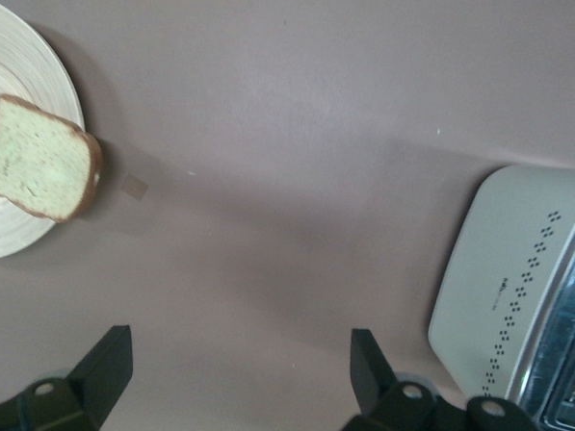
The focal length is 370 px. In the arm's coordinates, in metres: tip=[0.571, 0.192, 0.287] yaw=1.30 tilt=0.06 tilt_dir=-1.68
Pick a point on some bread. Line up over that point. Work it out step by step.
Bread: pixel (42, 162)
Going straight down, the gripper lands at: (271, 220)
Offset right in the picture ≈ -0.243 m
Offset up in the picture ≈ 0.076 m
Picture right, in the arm's axes = (cos(yaw), sin(yaw)) = (cos(1.30), sin(1.30)) = (0.267, 0.964)
Picture up, in the arm's axes = (-sin(yaw), cos(yaw)) = (-0.964, 0.267)
Move = offset right * picture right + offset up * picture up = -0.243 * (0.267, 0.964) + 0.076 * (-0.964, 0.267) = (-0.138, -0.214) m
Target = tip + move = (0.571, 0.192) + (-0.138, -0.214) = (0.433, -0.022) m
Length of the move = sqrt((-0.138)^2 + (-0.214)^2) = 0.255 m
Lined up already (within 0.02 m)? 0.255 >= 0.02, so no
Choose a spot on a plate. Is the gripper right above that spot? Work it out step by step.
Plate: pixel (4, 56)
Going straight down, the gripper lands at: (271, 220)
Offset right in the picture ≈ -0.302 m
Offset up in the picture ≈ 0.196 m
Picture right, in the arm's axes = (cos(yaw), sin(yaw)) = (cos(1.30), sin(1.30)) = (0.267, 0.964)
Picture up, in the arm's axes = (-sin(yaw), cos(yaw)) = (-0.964, 0.267)
Move = offset right * picture right + offset up * picture up = -0.302 * (0.267, 0.964) + 0.196 * (-0.964, 0.267) = (-0.270, -0.239) m
Target = tip + move = (0.571, 0.192) + (-0.270, -0.239) = (0.301, -0.047) m
Length of the move = sqrt((-0.270)^2 + (-0.239)^2) = 0.361 m
Lined up (within 0.02 m)? 0.361 >= 0.02, so no
